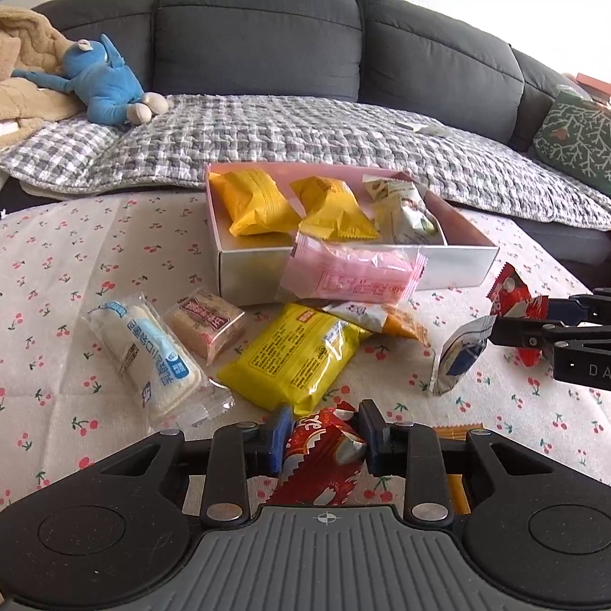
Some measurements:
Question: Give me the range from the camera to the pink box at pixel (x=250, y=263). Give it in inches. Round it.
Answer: 9

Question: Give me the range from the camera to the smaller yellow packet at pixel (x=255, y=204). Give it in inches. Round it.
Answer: 12

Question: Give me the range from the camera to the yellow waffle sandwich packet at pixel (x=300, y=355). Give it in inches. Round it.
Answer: 8

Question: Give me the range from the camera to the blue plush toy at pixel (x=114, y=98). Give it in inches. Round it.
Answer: 19

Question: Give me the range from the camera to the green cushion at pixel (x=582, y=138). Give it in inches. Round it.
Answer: 32

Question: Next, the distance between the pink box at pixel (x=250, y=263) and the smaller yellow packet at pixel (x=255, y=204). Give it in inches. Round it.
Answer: 4

